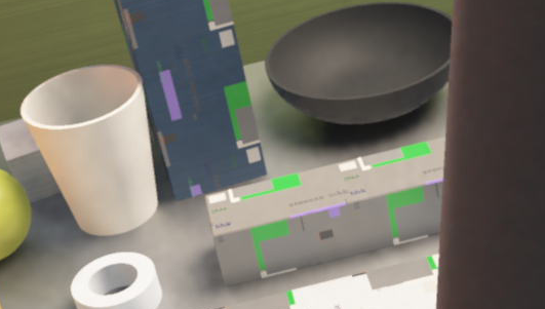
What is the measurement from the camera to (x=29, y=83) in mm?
1224

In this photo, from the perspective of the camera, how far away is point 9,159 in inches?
33.95

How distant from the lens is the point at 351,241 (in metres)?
0.753

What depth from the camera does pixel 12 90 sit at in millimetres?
1225

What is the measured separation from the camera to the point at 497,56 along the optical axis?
9.17 inches

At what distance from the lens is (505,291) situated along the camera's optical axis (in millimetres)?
264

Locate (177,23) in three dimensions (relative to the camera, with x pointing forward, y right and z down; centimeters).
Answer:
(78.2, -6.2, -8.5)

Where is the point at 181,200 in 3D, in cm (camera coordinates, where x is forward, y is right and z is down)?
(84.9, -6.4, 3.2)

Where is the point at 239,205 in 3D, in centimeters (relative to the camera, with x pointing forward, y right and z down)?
(75.7, -2.1, 3.2)

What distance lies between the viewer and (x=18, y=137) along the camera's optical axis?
2.913 feet

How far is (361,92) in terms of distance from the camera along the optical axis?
92.1 centimetres

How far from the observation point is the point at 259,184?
0.773 m

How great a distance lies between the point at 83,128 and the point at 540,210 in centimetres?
55.4
